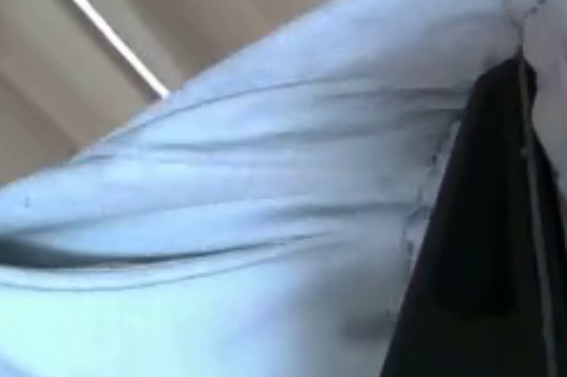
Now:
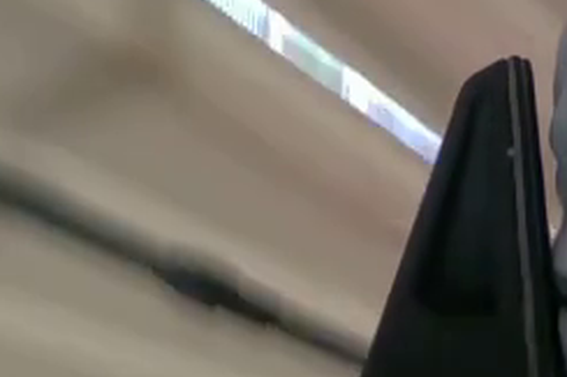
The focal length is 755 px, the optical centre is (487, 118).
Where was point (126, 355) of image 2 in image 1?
out of view
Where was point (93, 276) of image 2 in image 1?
out of view
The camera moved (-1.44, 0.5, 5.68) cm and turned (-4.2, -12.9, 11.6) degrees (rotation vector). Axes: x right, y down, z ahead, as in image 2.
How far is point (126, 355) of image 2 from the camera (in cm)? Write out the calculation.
Same point in image 1: out of view, so can't triangulate
Estimated depth ≈ 94.1 cm
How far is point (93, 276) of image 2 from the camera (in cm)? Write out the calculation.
Same point in image 1: out of view, so can't triangulate
Estimated depth ≈ 83.6 cm
